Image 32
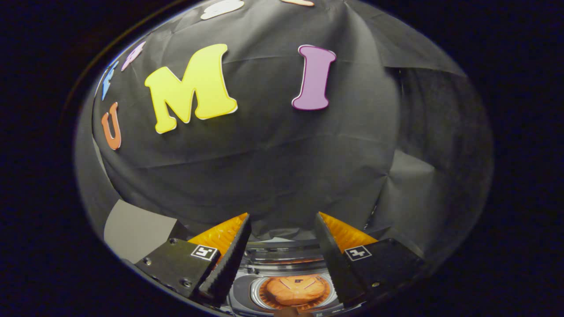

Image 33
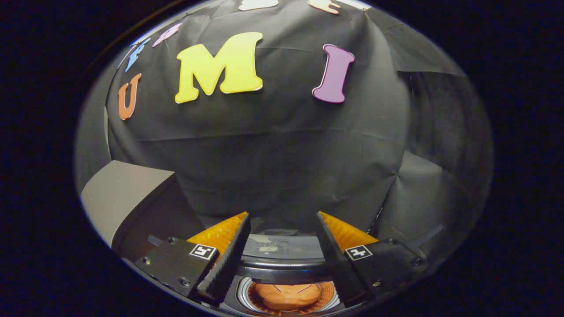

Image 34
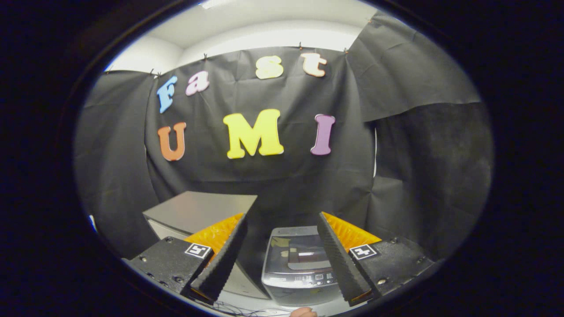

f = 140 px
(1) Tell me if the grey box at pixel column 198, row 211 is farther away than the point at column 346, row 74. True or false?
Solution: False.
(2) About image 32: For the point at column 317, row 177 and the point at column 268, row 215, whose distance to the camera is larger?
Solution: The point at column 268, row 215.
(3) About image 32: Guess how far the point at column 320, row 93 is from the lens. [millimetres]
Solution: ~409 mm.
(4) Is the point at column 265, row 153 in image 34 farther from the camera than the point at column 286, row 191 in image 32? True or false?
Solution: True.
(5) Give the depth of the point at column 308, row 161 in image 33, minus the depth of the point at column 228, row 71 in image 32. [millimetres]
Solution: 263 mm.
